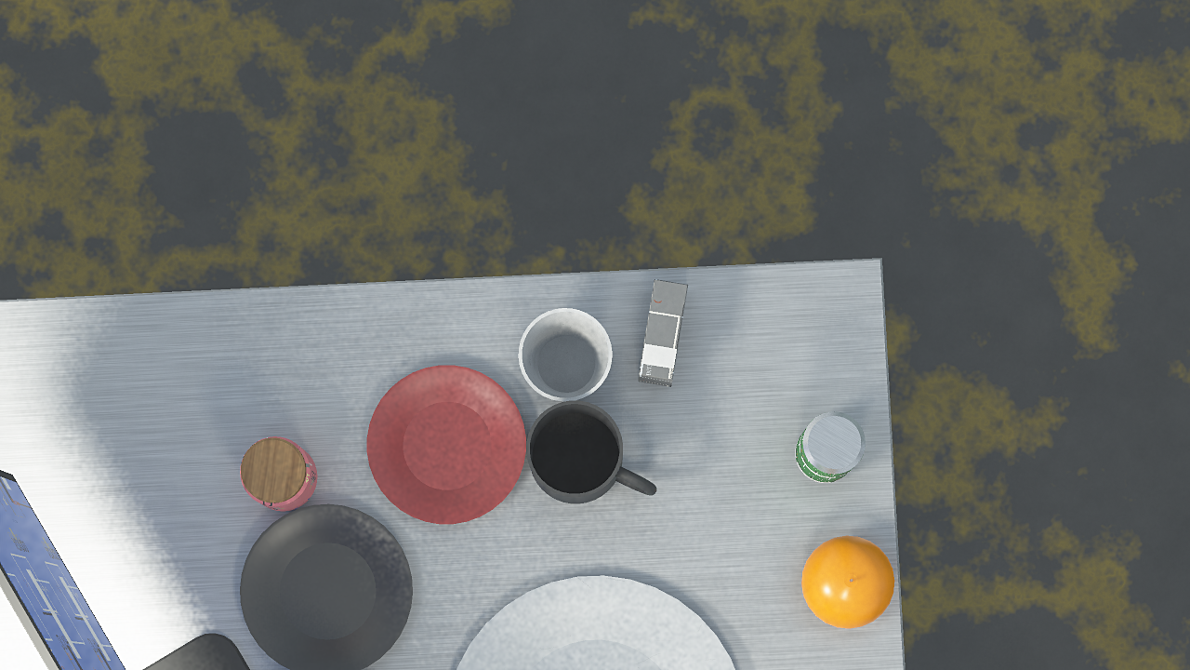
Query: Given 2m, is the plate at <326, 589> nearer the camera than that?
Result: no
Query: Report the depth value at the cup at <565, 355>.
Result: approximately 3.14m
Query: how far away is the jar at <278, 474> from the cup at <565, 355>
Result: approximately 0.29m
